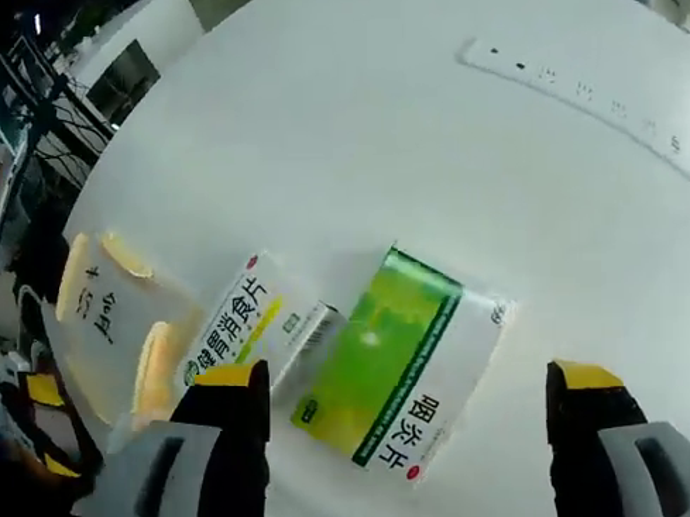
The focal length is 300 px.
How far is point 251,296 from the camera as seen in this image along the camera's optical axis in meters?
0.181

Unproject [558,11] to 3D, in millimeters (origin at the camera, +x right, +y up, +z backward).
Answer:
(356, 448, -292)

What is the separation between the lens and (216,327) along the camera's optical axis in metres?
0.179

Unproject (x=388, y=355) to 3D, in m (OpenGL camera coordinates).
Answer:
(0.022, -0.053, -0.155)

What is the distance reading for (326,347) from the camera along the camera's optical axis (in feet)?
0.568

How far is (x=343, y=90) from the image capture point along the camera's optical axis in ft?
0.867

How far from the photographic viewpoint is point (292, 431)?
0.174 meters

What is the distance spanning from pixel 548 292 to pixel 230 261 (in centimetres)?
23.6

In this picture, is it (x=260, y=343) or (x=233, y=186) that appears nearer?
(x=260, y=343)

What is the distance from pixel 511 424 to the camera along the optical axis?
5.96 inches

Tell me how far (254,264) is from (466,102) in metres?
0.233

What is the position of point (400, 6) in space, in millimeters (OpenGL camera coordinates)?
(60, 372, -321)

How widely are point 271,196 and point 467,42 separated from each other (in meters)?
0.293

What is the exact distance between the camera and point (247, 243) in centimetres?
22.5

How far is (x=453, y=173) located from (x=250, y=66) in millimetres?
291

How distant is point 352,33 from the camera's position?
1.001 feet

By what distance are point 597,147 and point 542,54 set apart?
0.536 ft

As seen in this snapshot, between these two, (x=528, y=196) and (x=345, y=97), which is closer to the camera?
(x=528, y=196)

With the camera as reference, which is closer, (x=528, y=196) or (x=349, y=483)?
(x=349, y=483)

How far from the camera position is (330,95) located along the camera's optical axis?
26.5 centimetres

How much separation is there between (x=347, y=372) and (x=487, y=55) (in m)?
0.353
